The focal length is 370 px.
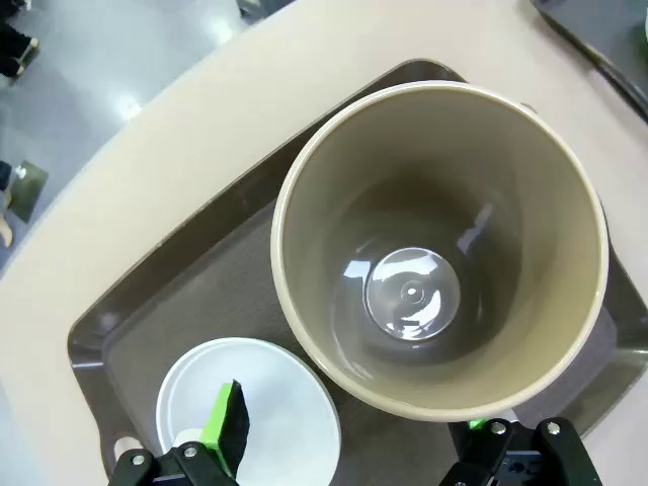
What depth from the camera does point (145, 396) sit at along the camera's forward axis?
0.786ft

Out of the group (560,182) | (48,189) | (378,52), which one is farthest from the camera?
(48,189)

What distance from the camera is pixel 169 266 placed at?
25.2 cm

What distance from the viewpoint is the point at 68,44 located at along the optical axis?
4.762 feet

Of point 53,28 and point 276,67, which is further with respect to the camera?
point 53,28

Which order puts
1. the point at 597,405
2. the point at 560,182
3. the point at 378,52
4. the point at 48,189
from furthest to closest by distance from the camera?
the point at 48,189
the point at 378,52
the point at 597,405
the point at 560,182

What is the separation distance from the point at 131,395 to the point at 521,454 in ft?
0.86

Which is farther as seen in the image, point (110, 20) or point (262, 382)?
point (110, 20)

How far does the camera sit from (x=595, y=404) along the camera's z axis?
197mm

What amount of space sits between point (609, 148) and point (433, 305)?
24.0 cm

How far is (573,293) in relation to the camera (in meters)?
0.10

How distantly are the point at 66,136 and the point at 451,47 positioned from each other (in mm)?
1641

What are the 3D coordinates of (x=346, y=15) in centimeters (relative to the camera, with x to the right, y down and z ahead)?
(2.7, -22.0, 29.5)

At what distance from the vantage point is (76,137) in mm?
1300

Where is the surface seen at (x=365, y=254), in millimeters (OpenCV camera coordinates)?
(27, 2, 212)

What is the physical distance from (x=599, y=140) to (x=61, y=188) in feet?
5.48

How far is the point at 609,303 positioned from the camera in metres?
0.21

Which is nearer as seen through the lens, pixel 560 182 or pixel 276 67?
pixel 560 182

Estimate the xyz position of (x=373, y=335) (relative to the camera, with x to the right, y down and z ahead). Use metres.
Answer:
(0.032, 0.049, 0.205)

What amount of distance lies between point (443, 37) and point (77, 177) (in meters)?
0.36

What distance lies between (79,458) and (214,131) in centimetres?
30.6

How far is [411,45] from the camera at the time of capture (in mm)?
283

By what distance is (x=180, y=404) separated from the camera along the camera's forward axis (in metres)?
0.21
